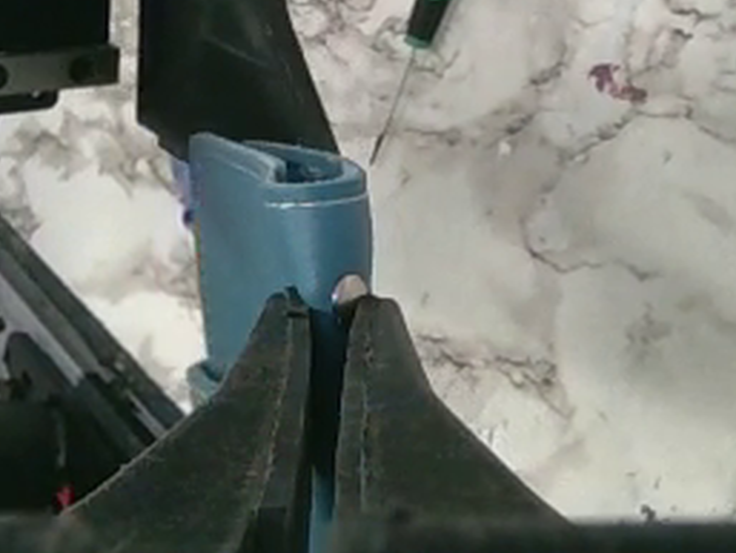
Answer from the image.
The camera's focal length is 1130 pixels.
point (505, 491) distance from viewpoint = 8.5 cm
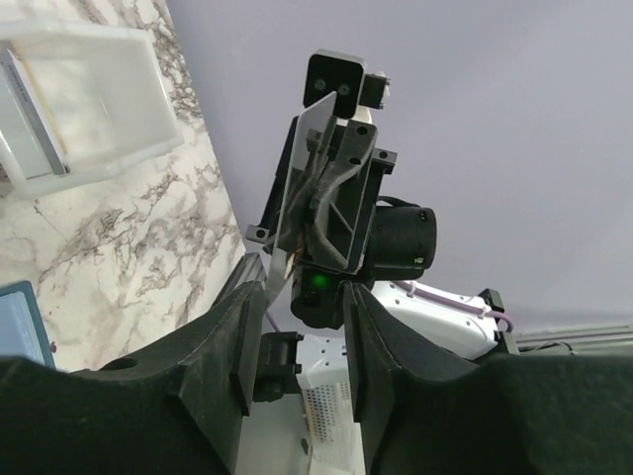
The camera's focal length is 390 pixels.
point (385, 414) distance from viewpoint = 6.1 cm
